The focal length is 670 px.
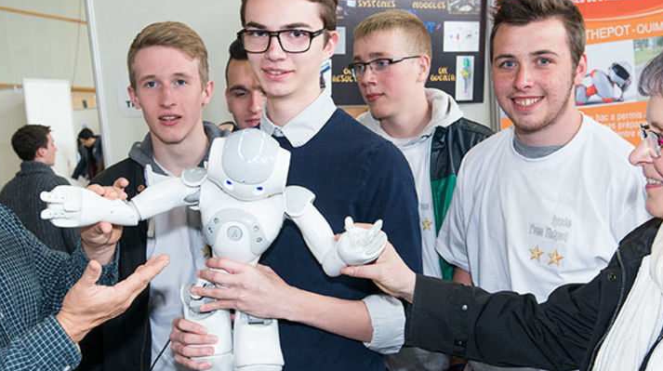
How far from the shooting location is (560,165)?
192 cm

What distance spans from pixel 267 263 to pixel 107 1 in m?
2.51

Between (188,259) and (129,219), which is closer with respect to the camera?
(129,219)

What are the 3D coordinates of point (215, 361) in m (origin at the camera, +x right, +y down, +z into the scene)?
(-0.27, 0.41, 1.52)

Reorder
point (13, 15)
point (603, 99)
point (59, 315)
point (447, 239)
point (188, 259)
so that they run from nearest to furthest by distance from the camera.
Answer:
point (59, 315) < point (188, 259) < point (447, 239) < point (603, 99) < point (13, 15)

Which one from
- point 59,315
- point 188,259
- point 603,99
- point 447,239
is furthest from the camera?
point 603,99

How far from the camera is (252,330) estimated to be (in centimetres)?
148

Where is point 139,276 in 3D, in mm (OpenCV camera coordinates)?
(-424, 201, 1454)

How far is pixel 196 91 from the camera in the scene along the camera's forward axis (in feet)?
6.58

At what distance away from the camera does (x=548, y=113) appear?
6.34 ft

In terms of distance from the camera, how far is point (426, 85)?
11.2 feet

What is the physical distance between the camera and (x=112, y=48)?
361 centimetres

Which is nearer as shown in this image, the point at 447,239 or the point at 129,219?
the point at 129,219

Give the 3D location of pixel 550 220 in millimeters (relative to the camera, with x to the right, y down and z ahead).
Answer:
(604, 99, 1882)

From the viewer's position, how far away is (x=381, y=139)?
1.54 metres

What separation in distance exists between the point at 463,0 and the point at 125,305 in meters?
2.55

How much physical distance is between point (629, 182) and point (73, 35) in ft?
34.7

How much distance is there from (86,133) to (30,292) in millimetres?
6596

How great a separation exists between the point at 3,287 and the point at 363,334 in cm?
86

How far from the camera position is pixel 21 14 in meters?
9.97

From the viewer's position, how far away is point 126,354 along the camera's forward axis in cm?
182

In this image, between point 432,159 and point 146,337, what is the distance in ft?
3.89

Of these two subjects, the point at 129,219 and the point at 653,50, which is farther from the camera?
the point at 653,50
